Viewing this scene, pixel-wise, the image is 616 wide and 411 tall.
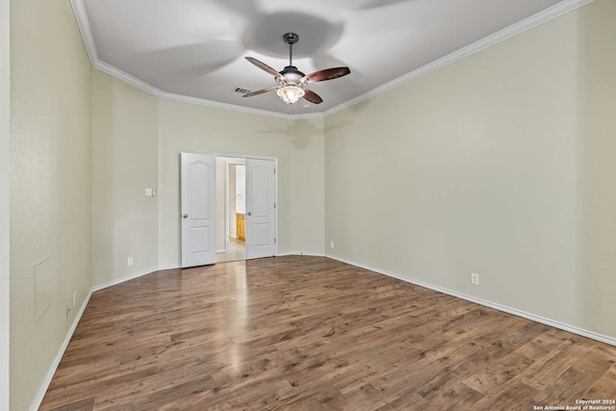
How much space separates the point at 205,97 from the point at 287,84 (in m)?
2.64

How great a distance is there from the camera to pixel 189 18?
9.85ft

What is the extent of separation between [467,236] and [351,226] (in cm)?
231

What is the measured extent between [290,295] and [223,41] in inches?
130

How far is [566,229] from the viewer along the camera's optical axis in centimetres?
281

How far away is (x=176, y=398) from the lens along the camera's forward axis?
1.85 meters

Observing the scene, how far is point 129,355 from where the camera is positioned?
7.77ft

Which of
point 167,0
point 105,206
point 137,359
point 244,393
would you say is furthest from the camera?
point 105,206

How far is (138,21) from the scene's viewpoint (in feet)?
10.1

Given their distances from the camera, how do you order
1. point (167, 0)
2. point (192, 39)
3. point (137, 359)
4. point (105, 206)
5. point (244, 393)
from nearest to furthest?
point (244, 393) → point (137, 359) → point (167, 0) → point (192, 39) → point (105, 206)

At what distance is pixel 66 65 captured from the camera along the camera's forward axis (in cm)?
259

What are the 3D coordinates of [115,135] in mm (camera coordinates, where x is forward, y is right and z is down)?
(4324, -2910, -1065)

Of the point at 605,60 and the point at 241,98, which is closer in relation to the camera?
the point at 605,60

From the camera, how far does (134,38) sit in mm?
3369

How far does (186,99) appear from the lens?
210 inches

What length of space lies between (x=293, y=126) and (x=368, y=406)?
5668mm

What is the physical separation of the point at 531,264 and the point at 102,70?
6.00 metres

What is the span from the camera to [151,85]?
15.6 ft

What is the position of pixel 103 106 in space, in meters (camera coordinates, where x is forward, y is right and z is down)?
(4.14, -2.97, -1.44)

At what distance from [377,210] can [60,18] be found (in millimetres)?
4531

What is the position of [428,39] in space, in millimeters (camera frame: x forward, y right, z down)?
(3410, 1444, -1979)

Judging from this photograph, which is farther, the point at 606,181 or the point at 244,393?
the point at 606,181

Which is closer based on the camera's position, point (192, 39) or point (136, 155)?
point (192, 39)
